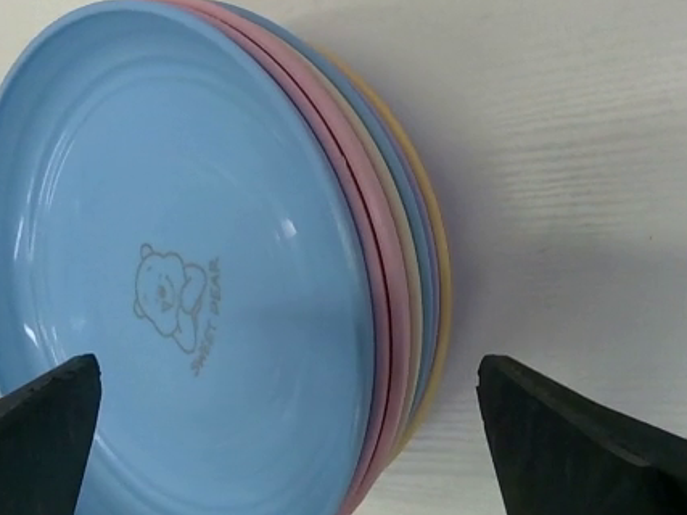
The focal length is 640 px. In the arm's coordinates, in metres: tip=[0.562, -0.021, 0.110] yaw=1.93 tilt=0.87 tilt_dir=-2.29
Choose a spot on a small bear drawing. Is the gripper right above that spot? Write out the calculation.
Small bear drawing: pixel (169, 284)
Spot straight below the gripper: (341, 347)
Offset right in the image ≈ -0.075 m
Offset up in the image ≈ 0.012 m
Image right, in the arm's axes = (cos(yaw), sin(yaw)) = (cos(1.93), sin(1.93)) = (-0.352, 0.936)
Image up, in the arm's axes = (-sin(yaw), cos(yaw)) = (-0.936, -0.352)
Move = offset right × image right + offset up × image up = -0.075 × (-0.352, 0.936) + 0.012 × (-0.936, -0.352) = (0.015, -0.074) m
Goal = tip + move = (0.562, -0.021) + (0.015, -0.074) = (0.577, -0.095) m
Length of the move = √(0.015² + (-0.074)²) = 0.076 m
Lined up (within 0.02 m)? 0.076 ≥ 0.02, so no
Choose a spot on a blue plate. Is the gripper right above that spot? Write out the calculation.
Blue plate: pixel (163, 227)
Spot straight below the gripper: (341, 347)
Offset right in the image ≈ -0.077 m
Offset up in the image ≈ 0.032 m
Image right, in the arm's axes = (cos(yaw), sin(yaw)) = (cos(1.93), sin(1.93)) = (-0.352, 0.936)
Image up, in the arm's axes = (-sin(yaw), cos(yaw)) = (-0.936, -0.352)
Move = offset right × image right + offset up × image up = -0.077 × (-0.352, 0.936) + 0.032 × (-0.936, -0.352) = (-0.003, -0.083) m
Goal = tip + move = (0.562, -0.021) + (-0.003, -0.083) = (0.559, -0.104) m
Length of the move = √((-0.003)² + (-0.083)²) = 0.083 m
Lined up (within 0.02 m)? 0.083 ≥ 0.02, so no
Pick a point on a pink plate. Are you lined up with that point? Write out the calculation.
Pink plate: pixel (356, 173)
Spot straight below the gripper: (341, 347)
Offset right in the image ≈ 0.007 m
Offset up in the image ≈ 0.048 m
Image right, in the arm's axes = (cos(yaw), sin(yaw)) = (cos(1.93), sin(1.93)) = (-0.352, 0.936)
Image up, in the arm's axes = (-sin(yaw), cos(yaw)) = (-0.936, -0.352)
Move = offset right × image right + offset up × image up = 0.007 × (-0.352, 0.936) + 0.048 × (-0.936, -0.352) = (-0.047, -0.010) m
Goal = tip + move = (0.562, -0.021) + (-0.047, -0.010) = (0.515, -0.031) m
Length of the move = √((-0.047)² + (-0.010)²) = 0.048 m
Lined up (within 0.02 m)? 0.048 ≥ 0.02, so no
